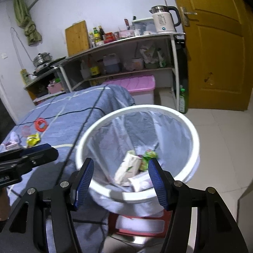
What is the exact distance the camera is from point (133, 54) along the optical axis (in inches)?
45.31

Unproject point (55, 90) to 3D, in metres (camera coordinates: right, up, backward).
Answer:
(-0.741, 0.393, -1.069)

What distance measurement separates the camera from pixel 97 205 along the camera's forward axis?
8.97 inches

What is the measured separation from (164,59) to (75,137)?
3.639 ft

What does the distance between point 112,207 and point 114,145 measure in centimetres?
17.9

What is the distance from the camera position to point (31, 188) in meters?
0.056

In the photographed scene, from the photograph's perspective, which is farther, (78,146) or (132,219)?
(132,219)

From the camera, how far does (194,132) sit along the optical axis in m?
0.199

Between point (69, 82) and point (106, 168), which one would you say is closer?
point (106, 168)

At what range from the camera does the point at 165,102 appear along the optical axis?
49.85 inches

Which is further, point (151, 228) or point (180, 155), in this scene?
point (151, 228)

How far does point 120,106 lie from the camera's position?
19.84 inches

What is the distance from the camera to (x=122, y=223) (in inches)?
11.86

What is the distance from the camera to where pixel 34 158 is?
111 mm

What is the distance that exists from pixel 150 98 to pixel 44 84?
130.7 centimetres

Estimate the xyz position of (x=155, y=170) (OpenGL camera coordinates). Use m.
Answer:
(0.025, -0.037, -0.096)

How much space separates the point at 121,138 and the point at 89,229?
25.8 cm
